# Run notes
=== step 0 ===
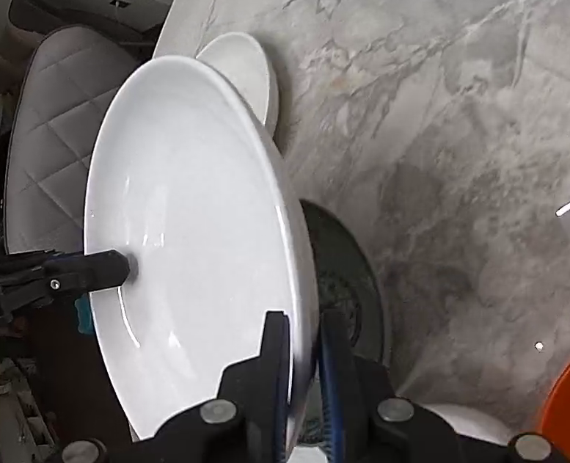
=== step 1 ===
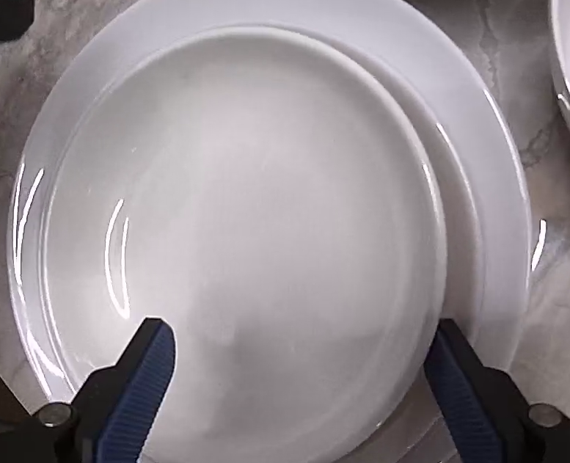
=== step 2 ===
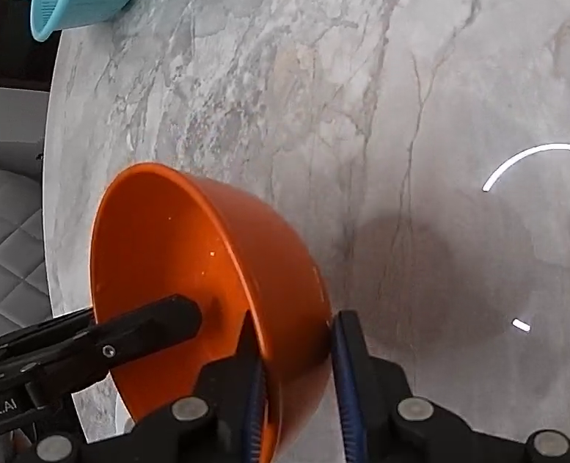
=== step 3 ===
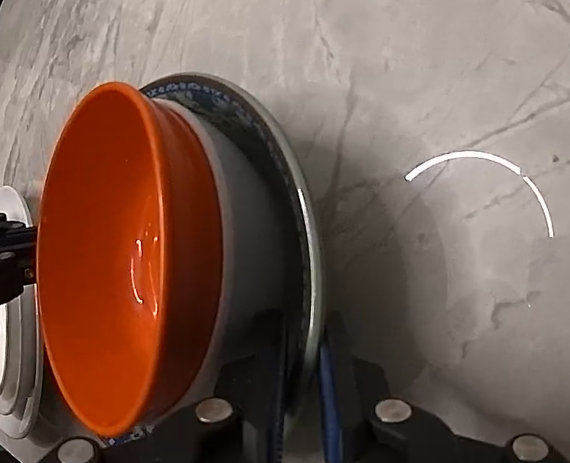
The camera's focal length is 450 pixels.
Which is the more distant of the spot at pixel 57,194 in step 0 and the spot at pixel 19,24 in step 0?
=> the spot at pixel 19,24 in step 0
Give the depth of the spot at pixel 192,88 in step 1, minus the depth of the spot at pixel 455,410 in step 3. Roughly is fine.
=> 2 cm
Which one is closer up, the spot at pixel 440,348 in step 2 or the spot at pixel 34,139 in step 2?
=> the spot at pixel 440,348 in step 2
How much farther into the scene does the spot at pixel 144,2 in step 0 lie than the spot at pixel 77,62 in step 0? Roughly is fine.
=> 113 cm
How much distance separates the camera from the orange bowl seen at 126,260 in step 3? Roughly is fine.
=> 17 cm
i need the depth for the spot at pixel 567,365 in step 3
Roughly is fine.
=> 10 cm
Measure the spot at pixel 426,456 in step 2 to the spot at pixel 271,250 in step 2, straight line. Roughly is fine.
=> 6 cm
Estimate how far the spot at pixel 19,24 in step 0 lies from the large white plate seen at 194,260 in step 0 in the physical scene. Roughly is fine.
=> 227 cm
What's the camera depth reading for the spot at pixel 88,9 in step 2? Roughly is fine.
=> 37 cm
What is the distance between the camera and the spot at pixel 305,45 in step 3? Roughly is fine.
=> 18 cm
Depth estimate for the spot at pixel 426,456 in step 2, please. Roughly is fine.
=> 7 cm
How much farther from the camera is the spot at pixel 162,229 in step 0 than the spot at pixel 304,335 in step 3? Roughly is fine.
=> 10 cm
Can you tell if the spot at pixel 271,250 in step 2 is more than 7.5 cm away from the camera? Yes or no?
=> yes
